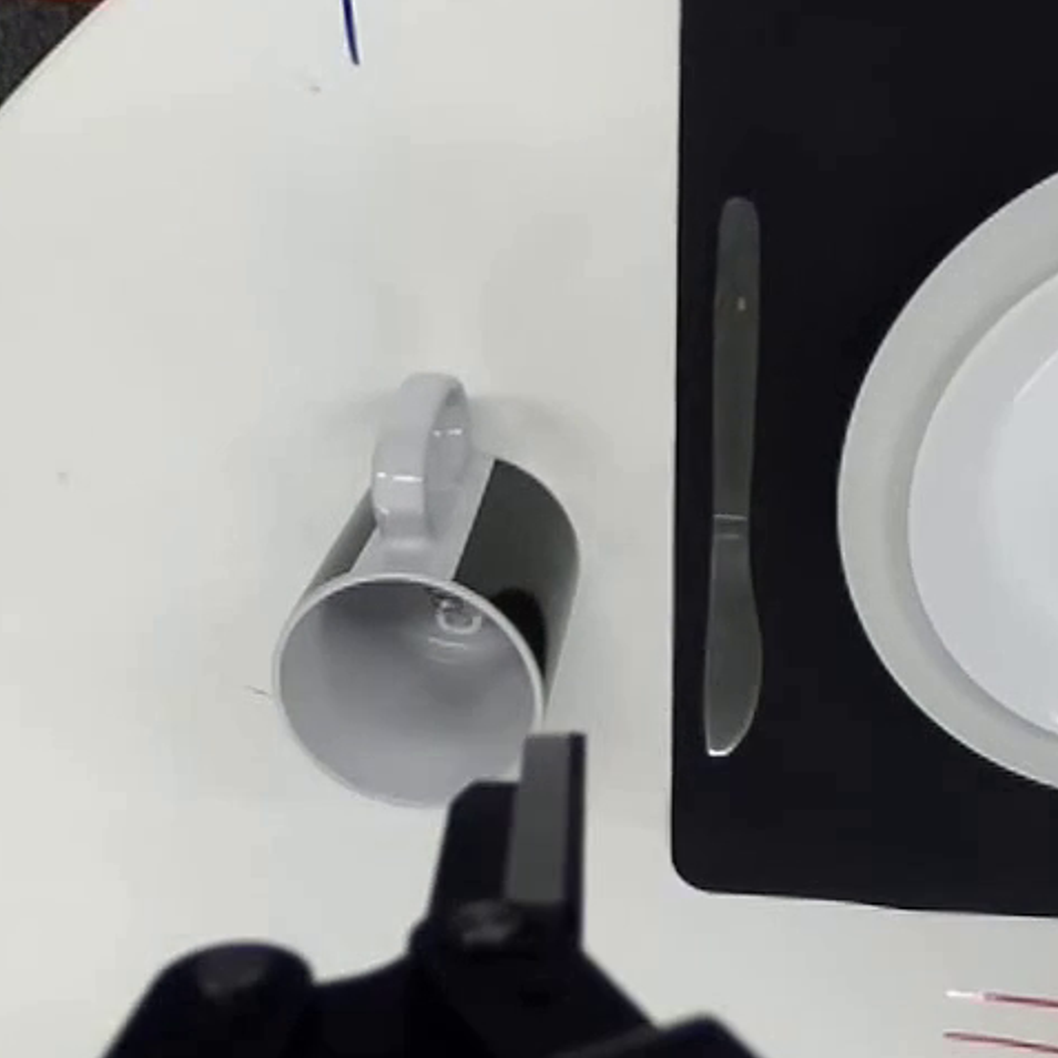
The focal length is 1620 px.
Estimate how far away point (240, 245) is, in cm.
53.5
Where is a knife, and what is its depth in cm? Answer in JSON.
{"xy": [737, 258], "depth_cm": 51.5}
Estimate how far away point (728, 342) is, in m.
0.53
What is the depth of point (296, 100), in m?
0.51
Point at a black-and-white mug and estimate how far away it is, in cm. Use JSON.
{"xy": [420, 639], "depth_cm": 52.2}
